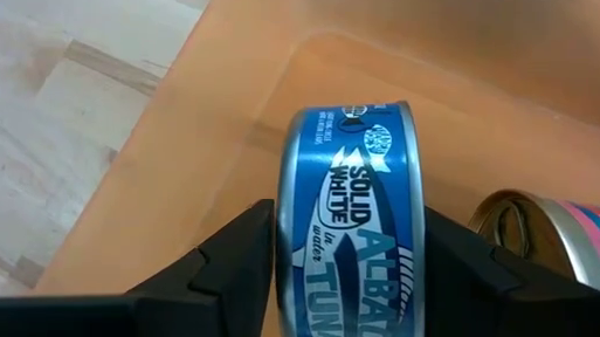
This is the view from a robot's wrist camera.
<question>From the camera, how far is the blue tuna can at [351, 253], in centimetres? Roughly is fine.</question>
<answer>approximately 8 centimetres</answer>
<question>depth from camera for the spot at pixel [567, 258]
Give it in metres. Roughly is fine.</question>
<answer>approximately 0.09 metres</answer>
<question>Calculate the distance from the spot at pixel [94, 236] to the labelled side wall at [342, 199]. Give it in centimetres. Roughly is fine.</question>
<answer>approximately 15 centimetres</answer>
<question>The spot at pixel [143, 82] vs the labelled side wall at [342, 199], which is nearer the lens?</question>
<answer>the labelled side wall at [342, 199]</answer>
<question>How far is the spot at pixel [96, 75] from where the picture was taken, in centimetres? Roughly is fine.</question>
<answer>approximately 21 centimetres</answer>
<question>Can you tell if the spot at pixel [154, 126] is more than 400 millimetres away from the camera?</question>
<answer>no</answer>
